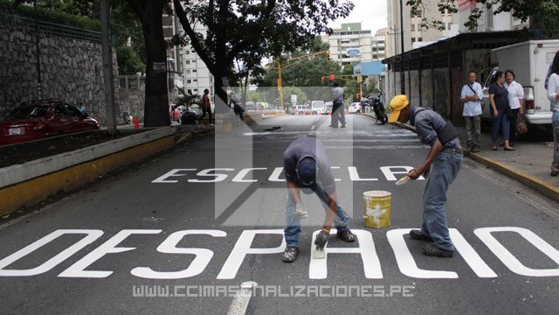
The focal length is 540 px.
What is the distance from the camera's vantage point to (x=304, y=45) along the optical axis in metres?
26.2

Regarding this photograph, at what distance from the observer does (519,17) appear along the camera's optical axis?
50.1ft

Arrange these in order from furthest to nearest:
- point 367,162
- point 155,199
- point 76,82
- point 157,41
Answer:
point 76,82 → point 157,41 → point 367,162 → point 155,199

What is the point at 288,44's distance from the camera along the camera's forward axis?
24703 millimetres

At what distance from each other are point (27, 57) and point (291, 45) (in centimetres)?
1223

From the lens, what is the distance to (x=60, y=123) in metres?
16.2

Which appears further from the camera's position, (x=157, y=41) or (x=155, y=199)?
(x=157, y=41)

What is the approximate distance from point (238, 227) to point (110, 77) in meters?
8.59

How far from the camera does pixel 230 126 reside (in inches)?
887

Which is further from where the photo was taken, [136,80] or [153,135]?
[136,80]

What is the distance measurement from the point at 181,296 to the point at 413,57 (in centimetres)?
3003

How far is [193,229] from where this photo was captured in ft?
21.6

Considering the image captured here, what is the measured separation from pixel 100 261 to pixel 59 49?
2652cm

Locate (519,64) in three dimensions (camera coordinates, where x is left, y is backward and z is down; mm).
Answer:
(-6060, -13742, -2351)

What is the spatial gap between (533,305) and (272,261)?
2338 mm

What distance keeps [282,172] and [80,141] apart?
5.50 m

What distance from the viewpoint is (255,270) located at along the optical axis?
16.7 feet

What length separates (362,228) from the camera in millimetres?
6465

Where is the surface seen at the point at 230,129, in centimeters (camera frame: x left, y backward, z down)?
(204, -2245, -117)

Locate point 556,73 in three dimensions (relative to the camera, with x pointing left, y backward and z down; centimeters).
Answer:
(-434, -850, -130)

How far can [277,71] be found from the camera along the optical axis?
75062 millimetres

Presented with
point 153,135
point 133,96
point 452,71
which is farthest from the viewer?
point 133,96

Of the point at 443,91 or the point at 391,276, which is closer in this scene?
the point at 391,276
